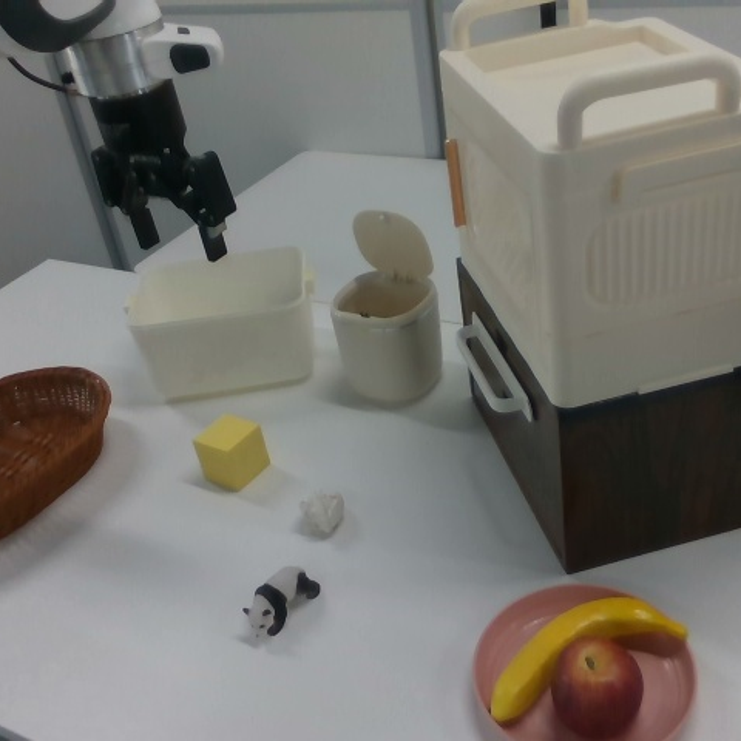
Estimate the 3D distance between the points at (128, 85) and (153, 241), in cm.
19.1
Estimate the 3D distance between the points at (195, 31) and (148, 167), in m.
0.129
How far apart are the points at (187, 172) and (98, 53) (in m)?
0.130
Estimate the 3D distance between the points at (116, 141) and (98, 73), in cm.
6.3
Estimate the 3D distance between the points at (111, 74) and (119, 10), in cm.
5.2
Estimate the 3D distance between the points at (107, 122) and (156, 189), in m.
0.078
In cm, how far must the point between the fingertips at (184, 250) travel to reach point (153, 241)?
4.4
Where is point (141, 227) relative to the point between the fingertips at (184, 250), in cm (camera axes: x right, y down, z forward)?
-4.4, -2.4, 0.5
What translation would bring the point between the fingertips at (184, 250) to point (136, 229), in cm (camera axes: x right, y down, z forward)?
-4.8, -2.2, 0.3
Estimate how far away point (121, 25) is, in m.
0.764
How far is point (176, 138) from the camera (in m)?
0.837
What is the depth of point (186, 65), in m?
0.799
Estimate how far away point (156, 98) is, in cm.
81.0
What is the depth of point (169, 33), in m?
0.792
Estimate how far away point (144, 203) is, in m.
0.923
